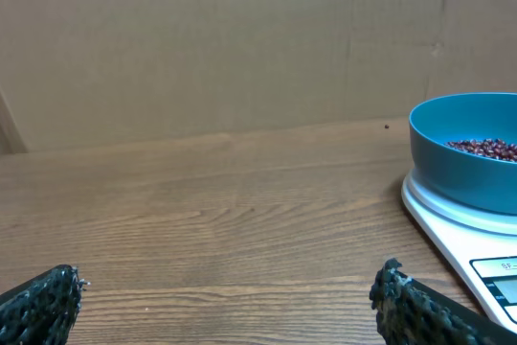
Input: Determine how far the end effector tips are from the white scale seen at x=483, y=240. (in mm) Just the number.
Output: 289
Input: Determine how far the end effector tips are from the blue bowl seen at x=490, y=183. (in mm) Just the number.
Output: 269
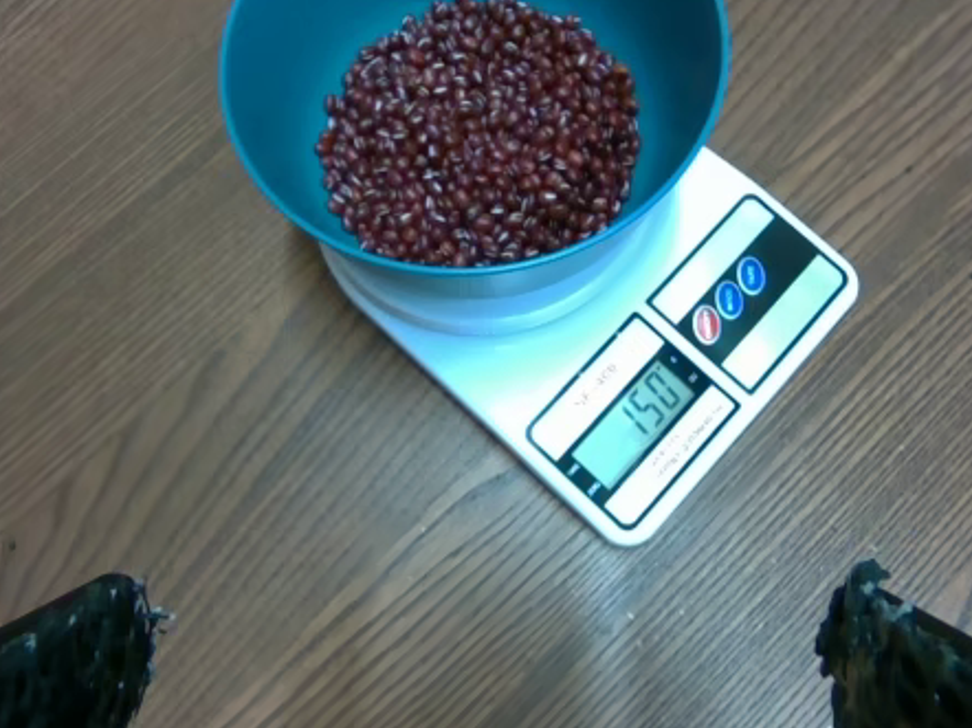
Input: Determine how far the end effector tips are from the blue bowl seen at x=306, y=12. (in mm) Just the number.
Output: 253
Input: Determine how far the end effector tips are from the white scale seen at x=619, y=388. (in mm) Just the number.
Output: 193
